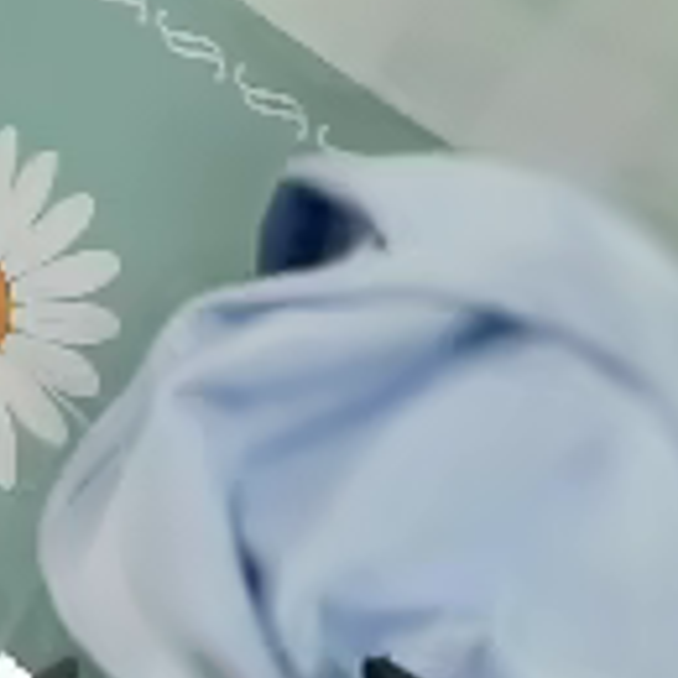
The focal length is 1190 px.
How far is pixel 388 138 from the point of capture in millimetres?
374

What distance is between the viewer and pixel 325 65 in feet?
1.264

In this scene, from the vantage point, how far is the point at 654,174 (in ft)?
1.120

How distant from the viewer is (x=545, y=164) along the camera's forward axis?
1.165 feet

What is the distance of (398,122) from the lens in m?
0.374

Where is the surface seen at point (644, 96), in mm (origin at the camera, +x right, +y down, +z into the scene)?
(82, -65, 345)

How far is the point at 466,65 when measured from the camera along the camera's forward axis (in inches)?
14.33

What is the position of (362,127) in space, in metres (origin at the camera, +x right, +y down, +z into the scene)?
(0.007, -0.064, 0.378)

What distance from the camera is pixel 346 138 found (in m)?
0.380

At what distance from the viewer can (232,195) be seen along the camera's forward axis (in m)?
0.395

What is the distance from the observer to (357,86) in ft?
1.250
